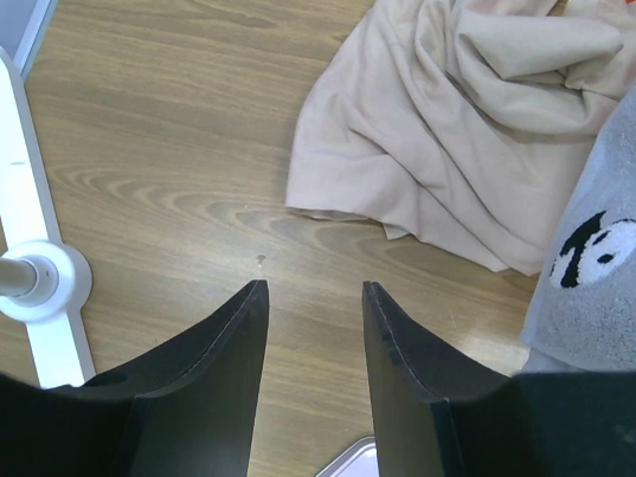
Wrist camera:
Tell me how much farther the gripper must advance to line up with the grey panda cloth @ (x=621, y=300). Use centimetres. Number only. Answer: 1.6
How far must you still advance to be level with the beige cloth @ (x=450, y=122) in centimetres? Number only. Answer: 20.7
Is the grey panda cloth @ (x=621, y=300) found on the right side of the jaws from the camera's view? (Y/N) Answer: Y.
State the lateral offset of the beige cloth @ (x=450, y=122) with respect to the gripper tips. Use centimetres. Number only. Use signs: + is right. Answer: 9.5
